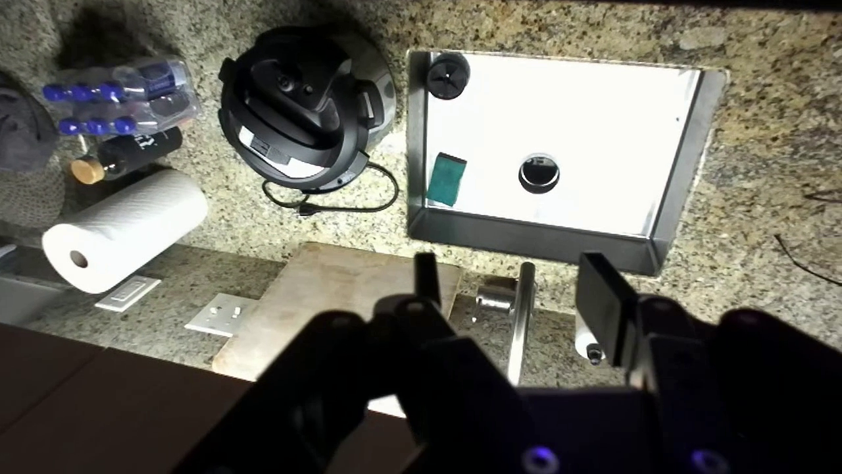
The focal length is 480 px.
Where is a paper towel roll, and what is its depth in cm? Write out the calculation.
Location: (129, 226)
Endpoints: (107, 197), (148, 262)
Apparent size = sqrt((148 - 107)**2 + (262 - 197)**2) = 77 px
Actual size ~ 15.2 cm
Depth = focal length * actual size / apparent size = 480 * 15.2 / 77 = 94.8 cm
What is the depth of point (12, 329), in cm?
51.6
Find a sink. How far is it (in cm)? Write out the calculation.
Location: (683, 164)
Endpoints: (407, 152), (695, 173)
Apparent size = sqrt((695 - 407)**2 + (173 - 152)**2) = 289 px
Actual size ~ 55.6 cm
Depth = focal length * actual size / apparent size = 480 * 55.6 / 289 = 92.3 cm
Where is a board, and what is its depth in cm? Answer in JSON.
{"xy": [348, 276], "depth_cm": 103.9}
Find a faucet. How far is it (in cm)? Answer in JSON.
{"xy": [522, 315], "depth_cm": 72.3}
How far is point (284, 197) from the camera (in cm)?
108.1
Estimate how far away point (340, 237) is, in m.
1.106
